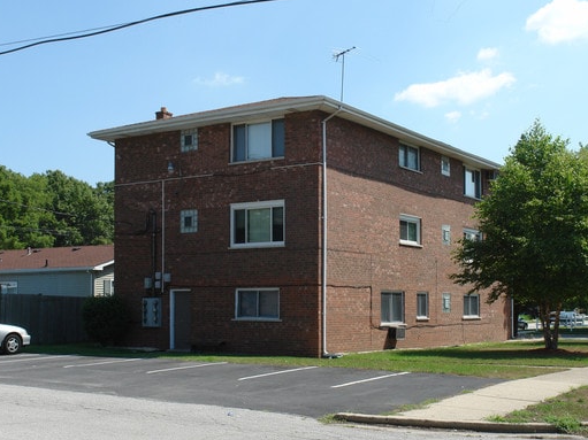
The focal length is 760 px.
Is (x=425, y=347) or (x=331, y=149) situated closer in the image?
(x=331, y=149)

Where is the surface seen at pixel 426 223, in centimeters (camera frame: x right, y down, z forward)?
(497, 13, 2833)

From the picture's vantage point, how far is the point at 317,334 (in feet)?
73.5

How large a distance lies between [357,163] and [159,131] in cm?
706

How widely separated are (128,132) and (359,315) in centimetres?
1032

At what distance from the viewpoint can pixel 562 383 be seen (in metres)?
15.2

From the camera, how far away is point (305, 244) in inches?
901

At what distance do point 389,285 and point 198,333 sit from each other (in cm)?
662

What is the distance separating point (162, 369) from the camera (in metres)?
18.5

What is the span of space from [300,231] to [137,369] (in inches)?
268

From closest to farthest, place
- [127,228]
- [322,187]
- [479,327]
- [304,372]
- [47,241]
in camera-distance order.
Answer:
[304,372] < [322,187] < [127,228] < [479,327] < [47,241]

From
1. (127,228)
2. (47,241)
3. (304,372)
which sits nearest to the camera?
(304,372)

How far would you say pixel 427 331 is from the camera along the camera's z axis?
28.0 metres

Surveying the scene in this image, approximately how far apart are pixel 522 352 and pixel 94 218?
179ft

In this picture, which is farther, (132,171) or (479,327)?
(479,327)

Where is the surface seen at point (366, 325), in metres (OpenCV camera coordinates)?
(2.35, 3.43, 24.50)

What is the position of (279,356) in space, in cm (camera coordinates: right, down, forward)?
(-44, 406, 2248)

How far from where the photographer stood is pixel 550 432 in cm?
1060

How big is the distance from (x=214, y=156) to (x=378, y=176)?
5.50m

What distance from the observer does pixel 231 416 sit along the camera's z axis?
11862 millimetres

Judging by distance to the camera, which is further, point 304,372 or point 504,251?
point 504,251

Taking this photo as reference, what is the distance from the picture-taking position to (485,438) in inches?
403

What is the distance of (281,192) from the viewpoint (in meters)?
23.5
